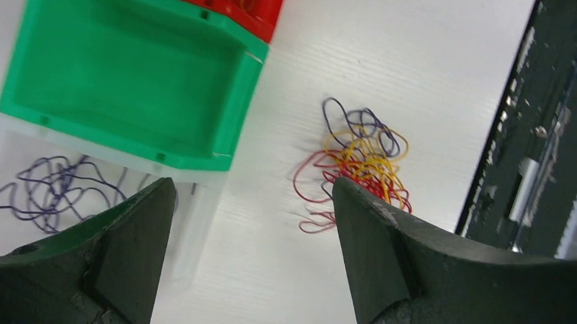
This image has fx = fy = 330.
- Which way must you shift to be aligned with the green tray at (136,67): left or right?
- Left
- Is the green tray still farther away than 10 centimetres along the line the tool tip is pointing? Return a boolean.
- True
